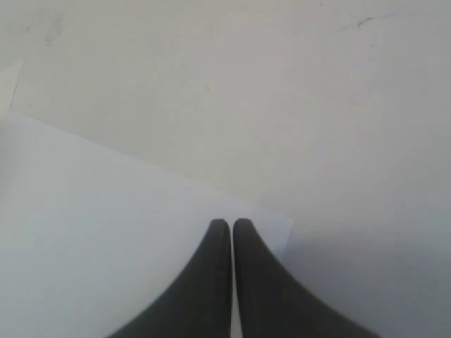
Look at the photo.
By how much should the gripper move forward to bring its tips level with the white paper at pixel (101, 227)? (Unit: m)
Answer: 0.042 m
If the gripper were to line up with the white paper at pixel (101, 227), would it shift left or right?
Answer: left
